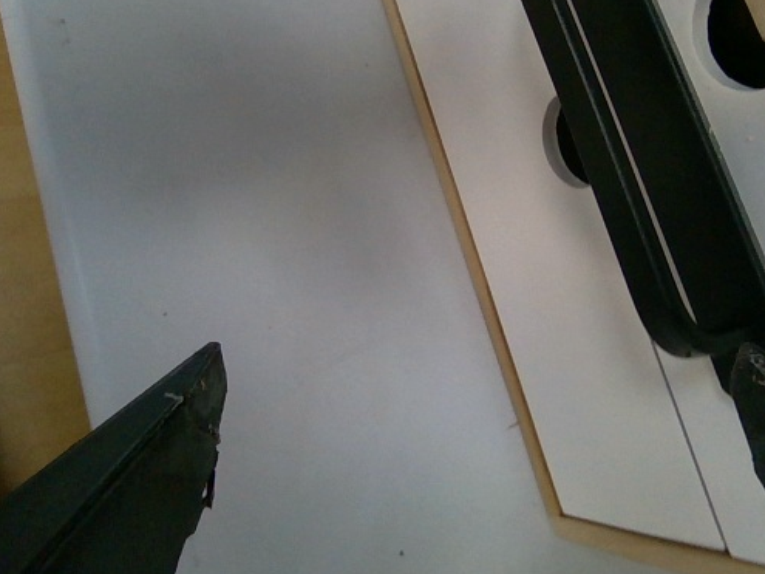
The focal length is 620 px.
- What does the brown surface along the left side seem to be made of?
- It looks like wood.
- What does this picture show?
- A close view of a white surface with a white panel on it that has wood-coloured edges, a long black bar and round holes, with dark gripper fingers at the edges of the view.
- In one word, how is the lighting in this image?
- Dim
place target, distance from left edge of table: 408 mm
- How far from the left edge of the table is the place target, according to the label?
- 408 mm
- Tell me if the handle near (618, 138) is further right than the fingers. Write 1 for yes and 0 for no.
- 1
